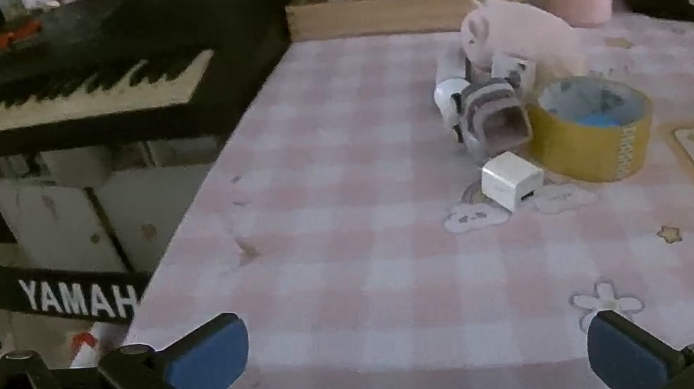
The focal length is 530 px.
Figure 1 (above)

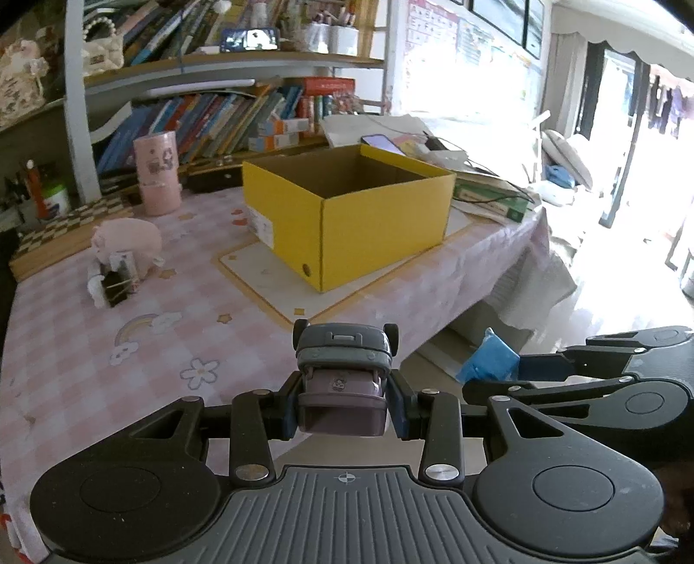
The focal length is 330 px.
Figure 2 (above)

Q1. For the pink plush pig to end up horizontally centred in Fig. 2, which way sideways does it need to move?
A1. right

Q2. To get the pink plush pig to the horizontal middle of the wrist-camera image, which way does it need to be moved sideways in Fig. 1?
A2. left

